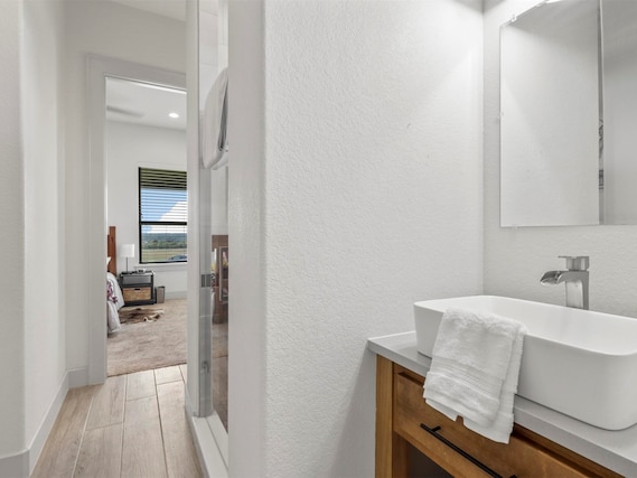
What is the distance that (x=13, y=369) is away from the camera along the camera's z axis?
1544 mm

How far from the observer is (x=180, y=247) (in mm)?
6047

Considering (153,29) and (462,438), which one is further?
(153,29)

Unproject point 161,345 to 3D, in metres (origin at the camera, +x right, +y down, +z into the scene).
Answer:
(-1.51, 1.02, 3.37)

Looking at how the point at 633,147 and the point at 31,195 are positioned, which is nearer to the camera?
the point at 633,147

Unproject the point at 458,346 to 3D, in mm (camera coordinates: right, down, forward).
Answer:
(299, 230, 751)

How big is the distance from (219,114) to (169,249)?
5.12 metres

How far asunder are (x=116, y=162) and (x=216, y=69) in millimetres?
4496

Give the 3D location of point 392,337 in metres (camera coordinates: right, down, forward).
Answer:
(0.22, 0.29, 1.04)

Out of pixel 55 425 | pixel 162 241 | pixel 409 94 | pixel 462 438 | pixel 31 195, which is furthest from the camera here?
pixel 162 241

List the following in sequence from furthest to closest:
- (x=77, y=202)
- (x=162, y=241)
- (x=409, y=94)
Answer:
(x=162, y=241), (x=77, y=202), (x=409, y=94)

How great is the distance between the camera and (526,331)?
0.69 m

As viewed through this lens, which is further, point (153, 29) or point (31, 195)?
point (153, 29)

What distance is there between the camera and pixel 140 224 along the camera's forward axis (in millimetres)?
5718

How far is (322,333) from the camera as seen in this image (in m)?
0.93

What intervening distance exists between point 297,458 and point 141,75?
112 inches

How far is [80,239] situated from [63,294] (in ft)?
1.32

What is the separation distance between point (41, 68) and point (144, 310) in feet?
12.0

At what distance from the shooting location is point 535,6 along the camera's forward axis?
1.16 metres

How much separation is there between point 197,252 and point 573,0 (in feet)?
5.92

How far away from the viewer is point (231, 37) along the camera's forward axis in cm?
108

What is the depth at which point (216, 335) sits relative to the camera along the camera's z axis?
1.76m

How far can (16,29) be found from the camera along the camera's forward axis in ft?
5.00
